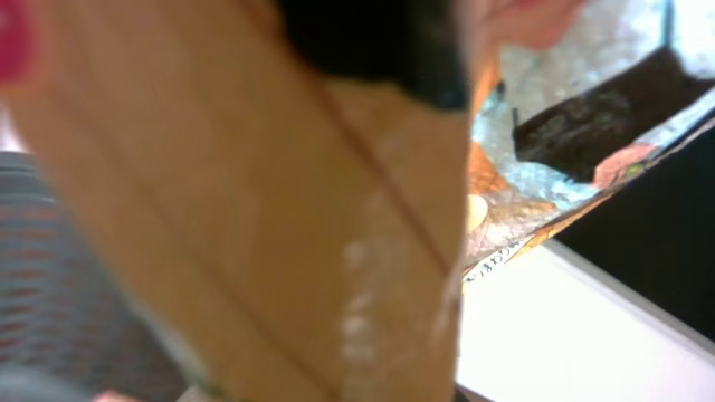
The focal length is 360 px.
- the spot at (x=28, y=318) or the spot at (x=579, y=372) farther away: The spot at (x=579, y=372)
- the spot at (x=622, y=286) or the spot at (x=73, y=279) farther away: The spot at (x=622, y=286)
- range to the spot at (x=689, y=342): 75 cm
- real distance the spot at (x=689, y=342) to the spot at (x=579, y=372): 23 cm
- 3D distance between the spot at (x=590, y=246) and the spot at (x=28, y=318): 89 cm
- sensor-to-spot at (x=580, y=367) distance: 76 cm
